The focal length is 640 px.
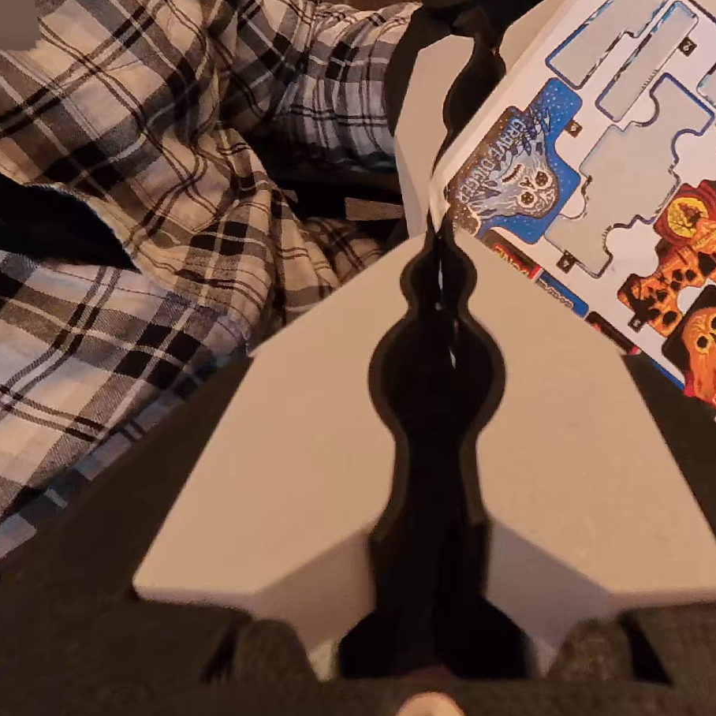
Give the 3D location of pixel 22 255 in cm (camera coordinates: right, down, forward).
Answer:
(-12.1, -4.0, 24.9)

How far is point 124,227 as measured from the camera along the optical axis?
273mm

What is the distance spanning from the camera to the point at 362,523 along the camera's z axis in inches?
2.86

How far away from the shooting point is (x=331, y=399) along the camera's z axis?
0.290 feet

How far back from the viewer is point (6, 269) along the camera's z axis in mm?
245

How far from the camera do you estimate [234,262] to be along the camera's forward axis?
29.2 centimetres

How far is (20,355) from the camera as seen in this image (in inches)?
9.43

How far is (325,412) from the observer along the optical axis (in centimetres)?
8.6

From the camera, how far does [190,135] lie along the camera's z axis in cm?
33.8

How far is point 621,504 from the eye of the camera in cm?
7.1
